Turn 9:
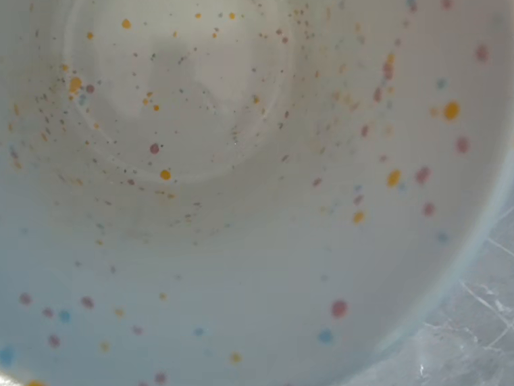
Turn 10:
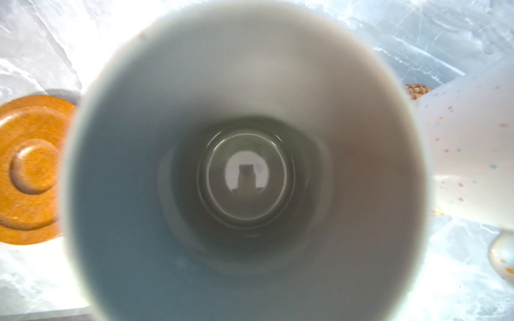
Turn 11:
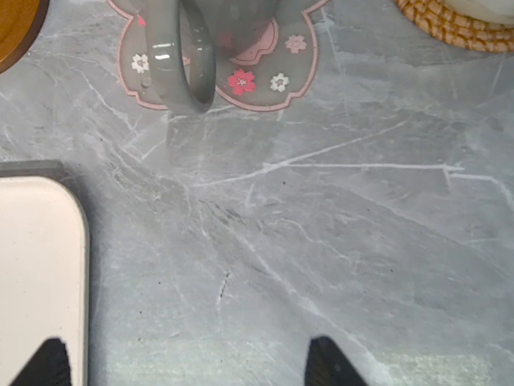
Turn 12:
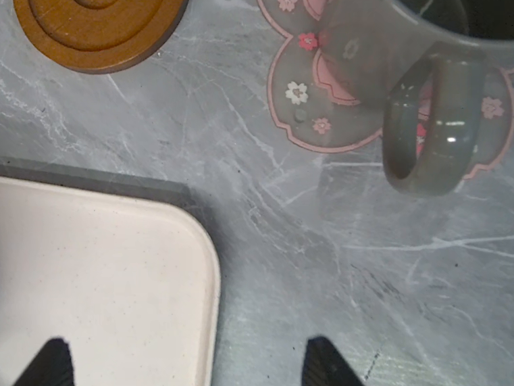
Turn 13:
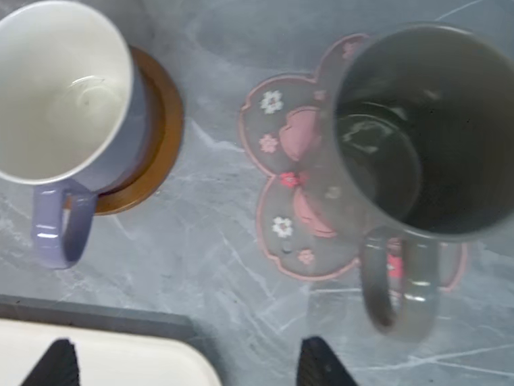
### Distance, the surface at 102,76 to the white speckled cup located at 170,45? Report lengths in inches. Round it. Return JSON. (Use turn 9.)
{"value_in": 1}

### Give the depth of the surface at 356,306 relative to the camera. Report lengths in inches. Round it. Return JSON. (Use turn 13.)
{"value_in": 11}

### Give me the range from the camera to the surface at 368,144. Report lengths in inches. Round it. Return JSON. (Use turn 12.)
{"value_in": 10}

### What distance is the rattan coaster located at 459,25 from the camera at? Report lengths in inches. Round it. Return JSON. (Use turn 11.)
{"value_in": 10}

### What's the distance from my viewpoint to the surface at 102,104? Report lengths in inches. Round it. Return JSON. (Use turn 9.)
{"value_in": 6}

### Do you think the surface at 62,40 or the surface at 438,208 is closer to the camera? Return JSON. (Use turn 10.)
{"value": "surface at 438,208"}

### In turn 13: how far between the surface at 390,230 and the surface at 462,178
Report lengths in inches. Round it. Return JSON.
{"value_in": 3}

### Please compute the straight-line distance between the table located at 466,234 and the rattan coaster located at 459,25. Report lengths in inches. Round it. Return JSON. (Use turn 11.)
{"value_in": 4}

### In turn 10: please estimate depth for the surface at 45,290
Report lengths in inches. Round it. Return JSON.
{"value_in": 6}

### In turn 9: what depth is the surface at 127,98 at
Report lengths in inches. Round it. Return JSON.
{"value_in": 6}

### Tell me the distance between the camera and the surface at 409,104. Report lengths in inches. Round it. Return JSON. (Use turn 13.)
{"value_in": 10}

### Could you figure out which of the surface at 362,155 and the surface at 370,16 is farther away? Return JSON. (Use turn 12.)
{"value": "surface at 362,155"}

